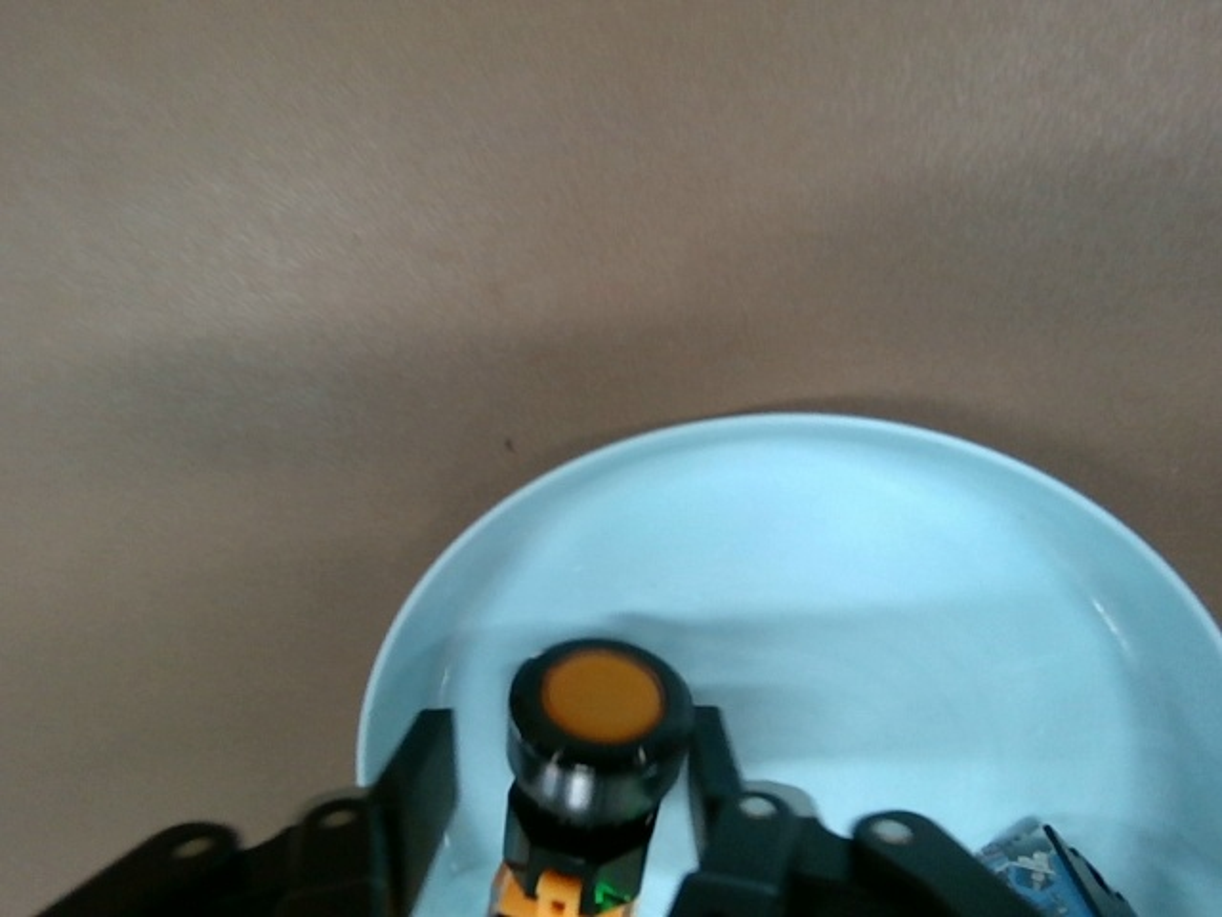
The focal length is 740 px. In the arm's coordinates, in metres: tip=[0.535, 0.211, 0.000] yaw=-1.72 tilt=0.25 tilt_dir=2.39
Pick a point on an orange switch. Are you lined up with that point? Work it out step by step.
Orange switch: pixel (596, 711)
Going straight down, the gripper lands at: (570, 746)
Offset right in the picture ≈ 0.011 m
Offset up in the picture ≈ 0.023 m
Picture right, in the arm's axes = (cos(yaw), sin(yaw)) = (cos(-1.72), sin(-1.72)) = (-0.149, -0.989)
Picture up, in the arm's axes = (-sin(yaw), cos(yaw)) = (0.989, -0.149)
Move = offset right × picture right + offset up × picture up = 0.011 × (-0.149, -0.989) + 0.023 × (0.989, -0.149) = (0.021, -0.014) m
New position = tip + move = (0.535, 0.211) + (0.021, -0.014) = (0.556, 0.197) m
Distance to move = √(0.021² + (-0.014)²) = 0.025 m
Lined up (within 0.02 m)? 0.025 ≥ 0.02, so no
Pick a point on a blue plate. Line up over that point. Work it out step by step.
Blue plate: pixel (917, 574)
Going straight down, the gripper lands at: (570, 746)
Offset right in the picture ≈ 0.071 m
Offset up in the picture ≈ 0.044 m
Picture right, in the arm's axes = (cos(yaw), sin(yaw)) = (cos(-1.72), sin(-1.72)) = (-0.149, -0.989)
Picture up, in the arm's axes = (-sin(yaw), cos(yaw)) = (0.989, -0.149)
Move = offset right × picture right + offset up × picture up = 0.071 × (-0.149, -0.989) + 0.044 × (0.989, -0.149) = (0.033, -0.077) m
New position = tip + move = (0.535, 0.211) + (0.033, -0.077) = (0.568, 0.134) m
Distance to move = √(0.033² + (-0.077)²) = 0.084 m
Lined up already (within 0.02 m)? 0.084 ≥ 0.02, so no
